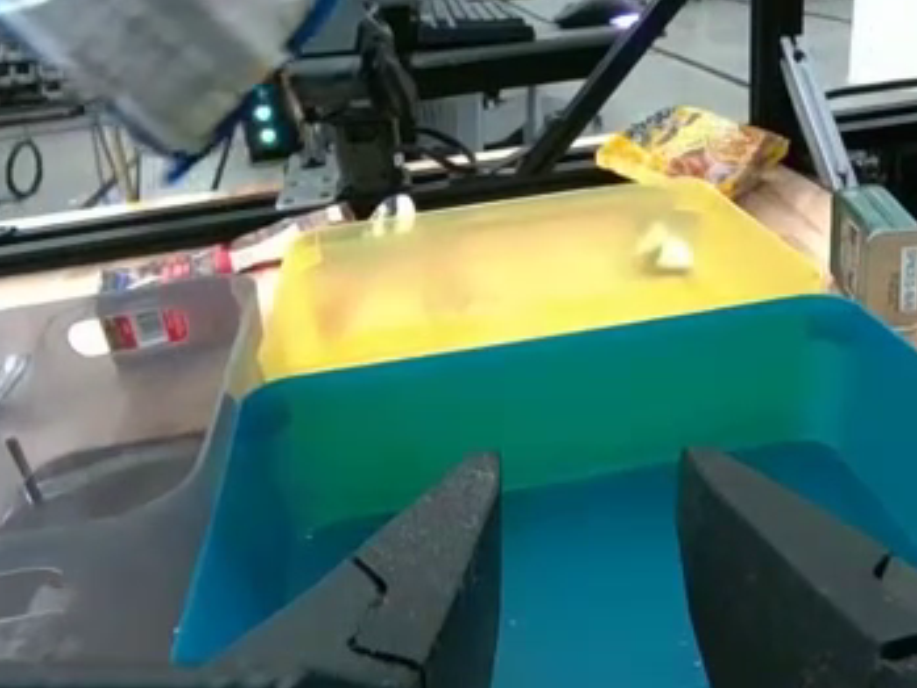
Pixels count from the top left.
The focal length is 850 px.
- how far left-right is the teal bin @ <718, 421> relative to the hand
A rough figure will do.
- I'd say 8 centimetres right.
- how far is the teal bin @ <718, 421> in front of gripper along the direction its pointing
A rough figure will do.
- 25 centimetres more.
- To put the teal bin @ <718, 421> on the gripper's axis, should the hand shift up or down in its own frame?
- Shift down.
